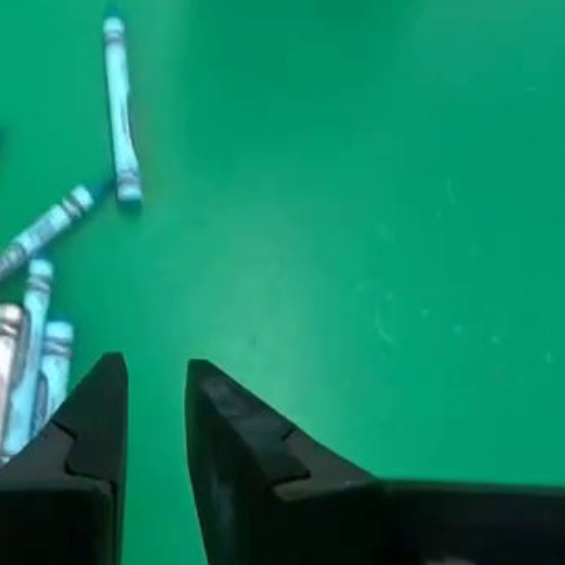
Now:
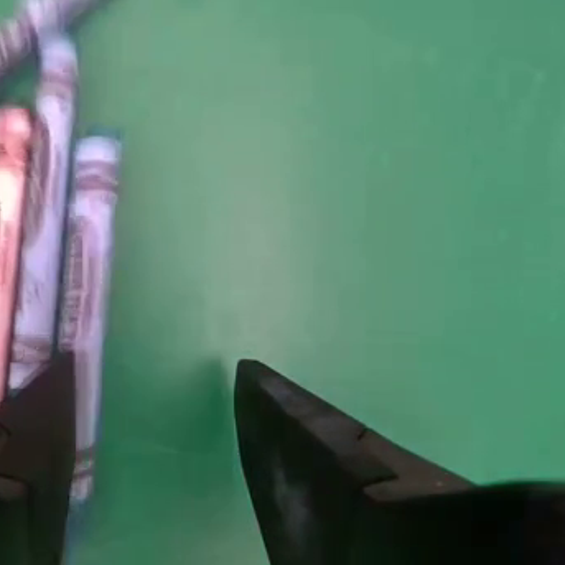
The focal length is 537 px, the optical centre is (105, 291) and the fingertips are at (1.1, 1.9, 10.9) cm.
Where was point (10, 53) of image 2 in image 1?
[10, 269]
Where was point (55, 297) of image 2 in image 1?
[29, 425]
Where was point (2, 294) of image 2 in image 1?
out of view
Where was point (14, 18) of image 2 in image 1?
[13, 248]
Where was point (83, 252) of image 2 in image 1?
[48, 397]
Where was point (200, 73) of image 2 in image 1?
[131, 279]
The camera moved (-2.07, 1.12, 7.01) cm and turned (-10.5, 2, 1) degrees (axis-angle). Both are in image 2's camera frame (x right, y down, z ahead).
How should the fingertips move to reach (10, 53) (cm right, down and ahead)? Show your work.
Same point in image 1: (10, 269)
Lens distortion: small
Without the rotation = (10, 269) rotated by (10.5, -2, -1) degrees = (-13, 170)
Disparity in y = 170 − 53 = 117 px
Pixels from centre = 170 − 291 = -121 px
Depth = (focal length × move down − pixels from centre × move ahead) / disparity = (537 × 1.12 − (-121) × 7.01) / 117 = (601.44 − (-848.21)) / 117 = 1449.65 / 117 = 12.4 cm
Right of the camera = (x − centre x) × depth / focal length = (10 − 105) × 12.4 / 537 = -2.2 cm
Down from the camera = (y − centre y) × depth / focal length = (53 − 291) × 12.4 / 537 = -5.5 cm
From the fingertips = (right, down, depth) − fingertips = (-2.2, -5.5, 12.4) − (1.1, 1.9, 10.9) = (-3.3, -7.4, 1.5) cm
Between the fingers? no
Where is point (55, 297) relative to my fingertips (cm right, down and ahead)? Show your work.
Same point in image 1: (29, 425)
Lens distortion: small
Without the rotation = (29, 425) rotated by (10.5, -2, -1) degrees = (14, 326)
Disparity in x = 14 − 55 = -41 px
Pixels from centre = 14 − 105 = -91 px
Depth = (focal length × move right − pixels from centre × move ahead) / disparity = (537 × (-2.07) − (-91) × 7.01) / (-41) = (-1111.59 − (-637.91)) / (-41) = -473.68 / (-41) = 11.6 cm
Right of the camera = (x − centre x) × depth / focal length = (55 − 105) × 11.6 / 537 = -1.1 cm
Down from the camera = (y − centre y) × depth / focal length = (297 − 291) × 11.6 / 537 = 0.1 cm
From the fingertips = (right, down, depth) − fingertips = (-1.1, 0.1, 11.6) − (1.1, 1.9, 10.9) = (-2.2, -1.8, 0.7) cm
Between the fingers? maybe
